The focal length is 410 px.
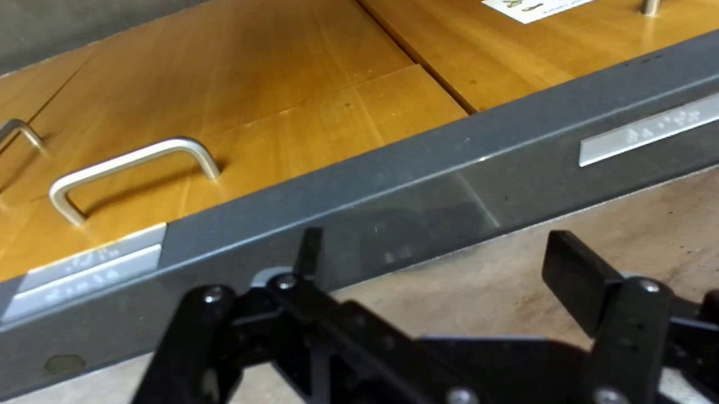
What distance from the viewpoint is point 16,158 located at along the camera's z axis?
0.39m

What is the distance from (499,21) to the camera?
0.32m

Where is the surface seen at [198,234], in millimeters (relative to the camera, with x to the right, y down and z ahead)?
(-76, 15, 194)

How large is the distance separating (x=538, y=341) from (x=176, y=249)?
0.522 feet

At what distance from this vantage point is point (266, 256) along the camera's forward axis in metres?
0.20

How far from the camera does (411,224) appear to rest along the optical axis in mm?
195

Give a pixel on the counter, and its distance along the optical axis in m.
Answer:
(365, 235), 0.195 m

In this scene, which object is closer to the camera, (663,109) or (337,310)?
(337,310)

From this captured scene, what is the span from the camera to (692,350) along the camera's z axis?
0.11 m

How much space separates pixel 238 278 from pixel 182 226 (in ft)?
0.12

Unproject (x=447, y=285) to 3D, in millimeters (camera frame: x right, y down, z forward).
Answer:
(48, 46, 228)

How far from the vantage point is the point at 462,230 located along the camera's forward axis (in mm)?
203

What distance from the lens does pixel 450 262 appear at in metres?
0.22

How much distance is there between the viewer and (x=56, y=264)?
20.5cm

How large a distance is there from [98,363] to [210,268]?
87 mm

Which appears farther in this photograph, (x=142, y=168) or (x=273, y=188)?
(x=142, y=168)

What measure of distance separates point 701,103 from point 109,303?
0.28 m

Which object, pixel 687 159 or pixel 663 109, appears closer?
pixel 663 109
